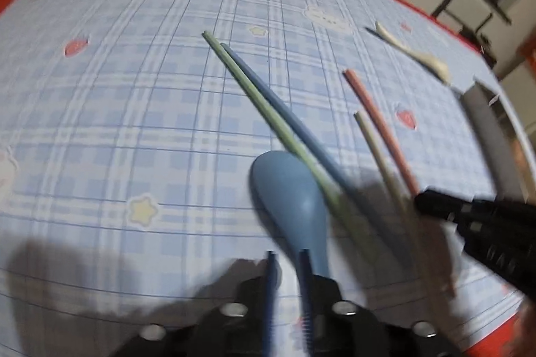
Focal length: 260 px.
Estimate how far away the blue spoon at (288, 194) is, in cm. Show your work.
True size ≈ 7.7 cm
Opposite edges: (266, 153), (328, 268)
Apparent size = √((328 - 266)² + (268 - 153)²) = 131 px
Distance from the camera = focal length · true size / apparent size = 260 · 7.7 / 131 = 15.3 cm
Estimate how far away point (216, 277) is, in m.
0.13
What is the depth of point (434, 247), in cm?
18.5
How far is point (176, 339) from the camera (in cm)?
6.6
